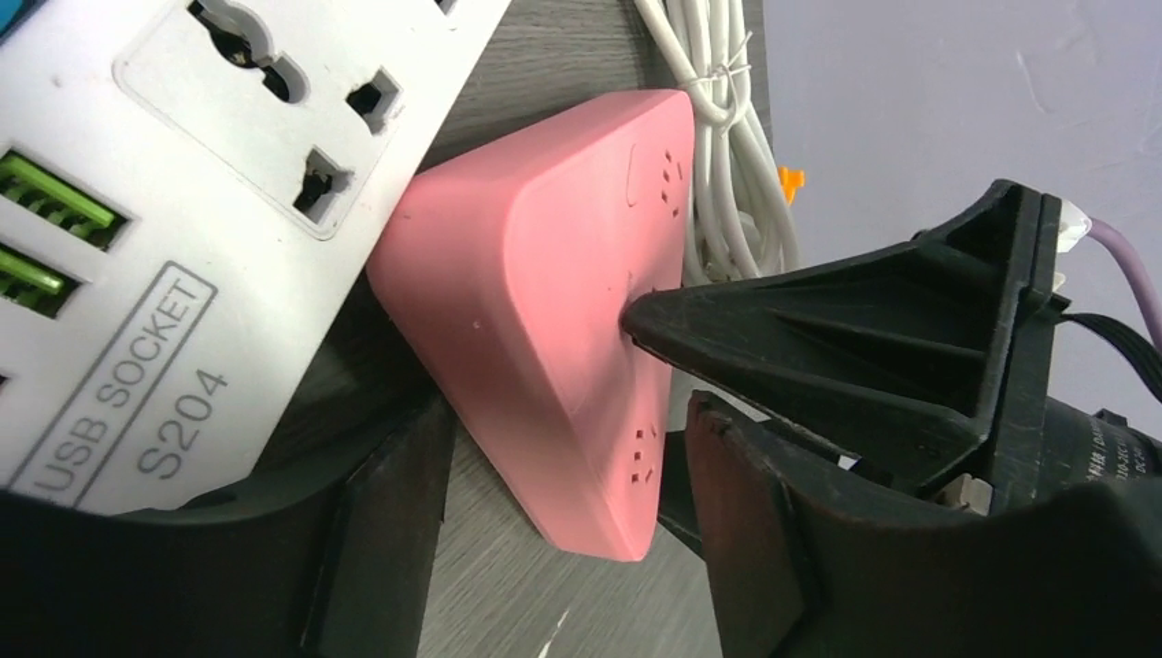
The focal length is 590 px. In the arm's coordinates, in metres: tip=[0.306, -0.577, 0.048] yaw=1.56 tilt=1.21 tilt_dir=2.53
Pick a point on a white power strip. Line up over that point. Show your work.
White power strip: pixel (244, 151)
Where the gripper would land: (568, 403)
Offset right in the picture ~ -0.080 m
Offset up in the picture ~ 0.043 m
Picture right, in the arm's axes = (cos(yaw), sin(yaw)) = (cos(1.56), sin(1.56)) = (0.011, 1.000)
Picture up, in the arm's axes = (-sin(yaw), cos(yaw)) = (-1.000, 0.011)
Move = offset right * picture right + offset up * picture up = -0.080 * (0.011, 1.000) + 0.043 * (-1.000, 0.011) = (-0.044, -0.080) m
New position = tip + move = (0.306, -0.577) + (-0.044, -0.080) = (0.262, -0.657) m
Distance to move = sqrt((-0.044)**2 + (-0.080)**2) = 0.091 m
Lined up to begin with (within 0.02 m)? 0.091 >= 0.02, so no
